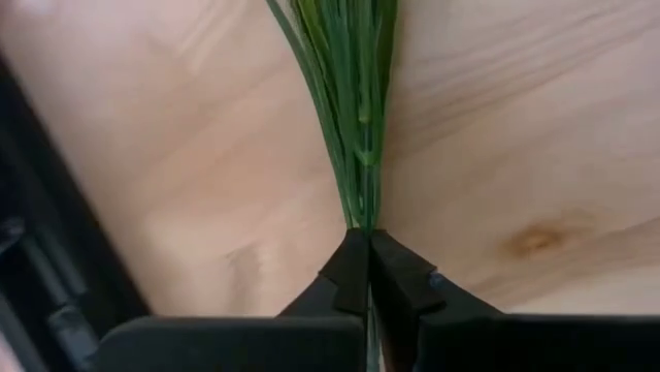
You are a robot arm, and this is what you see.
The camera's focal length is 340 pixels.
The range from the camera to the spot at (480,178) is 103 mm.
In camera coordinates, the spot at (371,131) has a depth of 104 mm.
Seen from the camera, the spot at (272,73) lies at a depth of 117 mm.
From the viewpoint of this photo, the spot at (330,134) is 109 mm away.
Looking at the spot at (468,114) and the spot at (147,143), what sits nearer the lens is the spot at (468,114).
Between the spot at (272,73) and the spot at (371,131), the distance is 42 mm.
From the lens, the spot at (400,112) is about 106 mm away.
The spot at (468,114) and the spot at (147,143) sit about 125 mm from each other.
